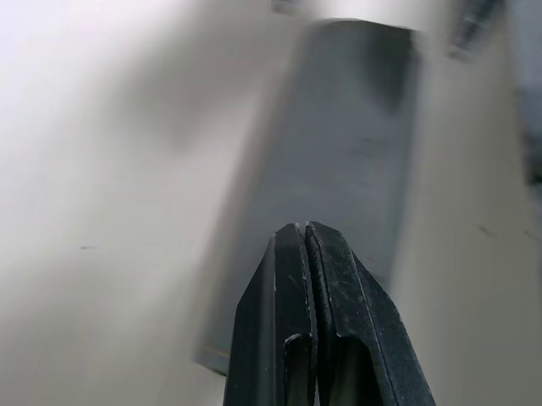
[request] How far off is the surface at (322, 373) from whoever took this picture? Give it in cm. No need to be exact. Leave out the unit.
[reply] 6
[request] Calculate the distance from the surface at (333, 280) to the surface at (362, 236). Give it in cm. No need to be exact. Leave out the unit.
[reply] 5
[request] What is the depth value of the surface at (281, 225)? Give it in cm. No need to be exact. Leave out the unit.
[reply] 12
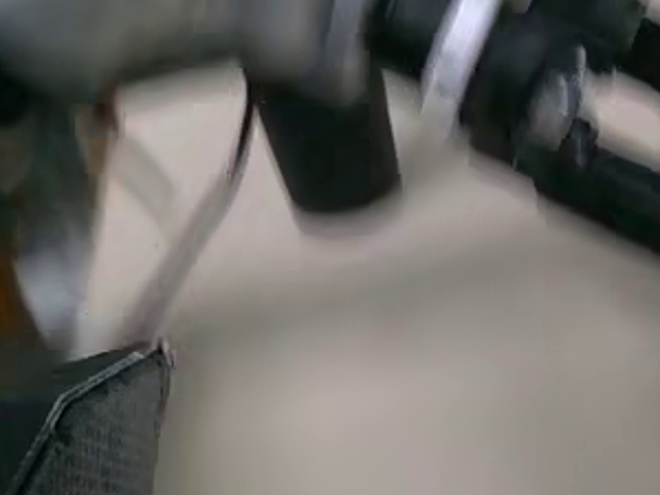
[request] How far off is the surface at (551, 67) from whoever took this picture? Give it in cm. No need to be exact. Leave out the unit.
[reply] 23
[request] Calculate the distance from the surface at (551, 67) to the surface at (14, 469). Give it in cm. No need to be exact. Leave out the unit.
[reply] 19
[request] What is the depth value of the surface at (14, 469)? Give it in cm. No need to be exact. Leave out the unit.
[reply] 7
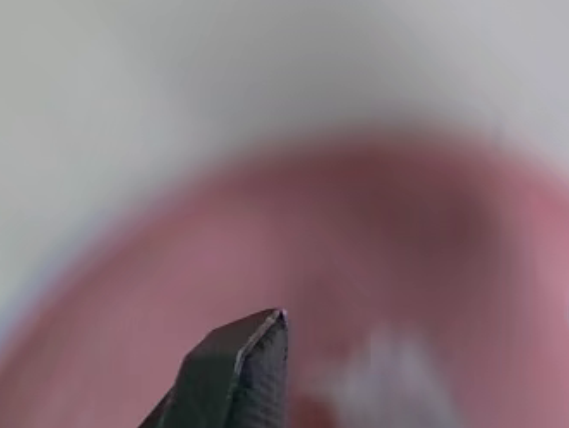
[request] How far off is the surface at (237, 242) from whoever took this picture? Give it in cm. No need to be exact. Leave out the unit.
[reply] 14
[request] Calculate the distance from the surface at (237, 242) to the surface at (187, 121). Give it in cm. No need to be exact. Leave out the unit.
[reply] 3
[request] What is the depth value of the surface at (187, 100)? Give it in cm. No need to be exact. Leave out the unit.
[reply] 16
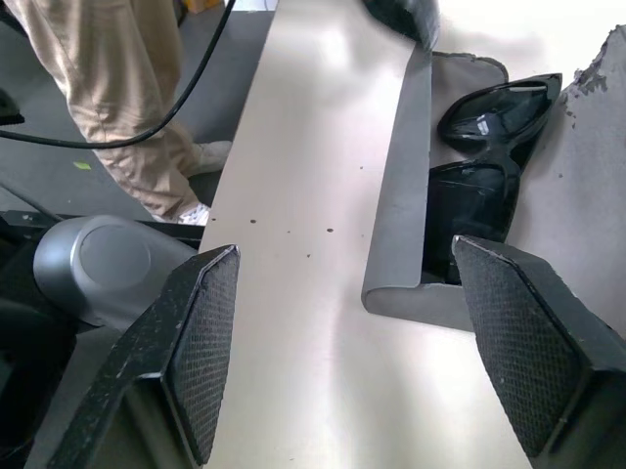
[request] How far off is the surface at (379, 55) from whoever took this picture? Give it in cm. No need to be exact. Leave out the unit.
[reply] 24
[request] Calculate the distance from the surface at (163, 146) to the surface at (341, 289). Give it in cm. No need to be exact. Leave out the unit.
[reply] 90
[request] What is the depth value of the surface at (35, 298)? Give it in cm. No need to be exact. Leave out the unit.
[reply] 28
